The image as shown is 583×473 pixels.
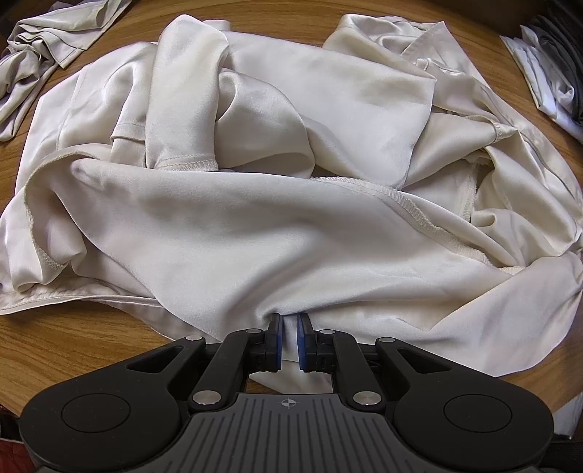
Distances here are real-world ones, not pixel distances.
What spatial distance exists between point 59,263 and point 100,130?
0.100 m

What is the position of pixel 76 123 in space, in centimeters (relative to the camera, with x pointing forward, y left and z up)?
(15.0, 16.8, 10.3)

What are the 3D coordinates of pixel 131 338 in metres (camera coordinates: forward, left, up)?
(0.163, 0.110, -0.060)

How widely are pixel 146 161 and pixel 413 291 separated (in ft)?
0.534

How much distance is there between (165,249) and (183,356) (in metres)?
0.076

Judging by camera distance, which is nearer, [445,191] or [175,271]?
[175,271]

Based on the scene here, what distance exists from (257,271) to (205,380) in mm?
73

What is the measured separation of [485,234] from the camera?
146 mm

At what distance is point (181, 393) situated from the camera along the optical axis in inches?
2.62

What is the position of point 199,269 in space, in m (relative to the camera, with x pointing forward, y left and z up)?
(0.136, 0.045, -0.008)

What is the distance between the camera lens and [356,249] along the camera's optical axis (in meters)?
0.143

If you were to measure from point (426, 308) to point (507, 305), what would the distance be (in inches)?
2.50

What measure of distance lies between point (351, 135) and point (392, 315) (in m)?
0.115

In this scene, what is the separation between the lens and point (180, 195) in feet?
0.409

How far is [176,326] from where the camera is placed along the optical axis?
15.5 centimetres

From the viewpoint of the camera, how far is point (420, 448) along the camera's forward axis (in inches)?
1.57

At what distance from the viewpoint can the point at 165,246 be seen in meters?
0.137

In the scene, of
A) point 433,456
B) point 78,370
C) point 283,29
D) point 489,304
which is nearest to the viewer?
point 433,456

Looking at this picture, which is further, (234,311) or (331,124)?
(331,124)

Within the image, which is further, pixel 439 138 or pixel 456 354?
pixel 439 138

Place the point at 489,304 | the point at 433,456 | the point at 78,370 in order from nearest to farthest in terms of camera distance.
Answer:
the point at 433,456, the point at 489,304, the point at 78,370

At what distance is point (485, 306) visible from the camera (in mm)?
132

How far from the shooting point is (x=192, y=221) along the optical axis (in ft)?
0.438
